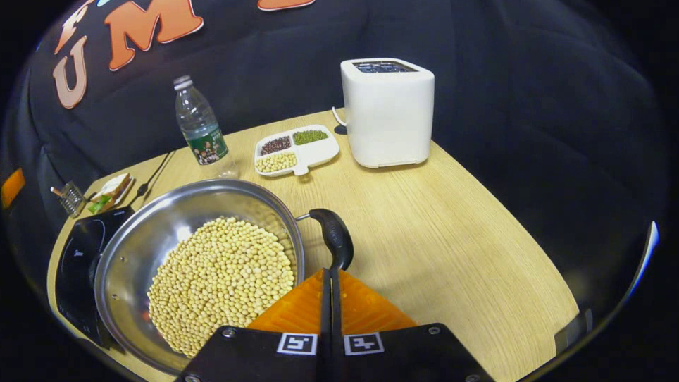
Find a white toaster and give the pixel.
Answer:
(387,111)

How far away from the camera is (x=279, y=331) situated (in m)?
0.078

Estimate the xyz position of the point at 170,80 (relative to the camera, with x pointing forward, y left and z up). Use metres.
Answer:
(0.419, 0.471, 0.340)

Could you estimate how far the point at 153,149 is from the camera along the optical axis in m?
0.534

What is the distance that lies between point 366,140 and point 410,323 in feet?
0.882

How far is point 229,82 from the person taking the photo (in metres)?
0.493

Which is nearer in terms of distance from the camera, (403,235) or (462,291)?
(462,291)

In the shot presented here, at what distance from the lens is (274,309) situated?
9.5 cm

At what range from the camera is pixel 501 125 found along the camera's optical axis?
1.882 ft

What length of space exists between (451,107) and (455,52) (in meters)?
0.233

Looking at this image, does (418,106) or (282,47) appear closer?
(418,106)

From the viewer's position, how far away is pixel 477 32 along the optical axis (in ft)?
1.410

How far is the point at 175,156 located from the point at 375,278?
57.8cm

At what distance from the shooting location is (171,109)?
1.573ft

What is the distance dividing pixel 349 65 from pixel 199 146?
27.8 centimetres

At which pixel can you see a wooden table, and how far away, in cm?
[440, 228], 24.9 cm

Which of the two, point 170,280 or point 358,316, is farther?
point 170,280

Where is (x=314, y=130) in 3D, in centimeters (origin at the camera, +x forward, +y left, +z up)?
(44.6, 5.1, 14.2)

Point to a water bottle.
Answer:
(199, 125)

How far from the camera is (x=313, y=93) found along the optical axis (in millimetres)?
577
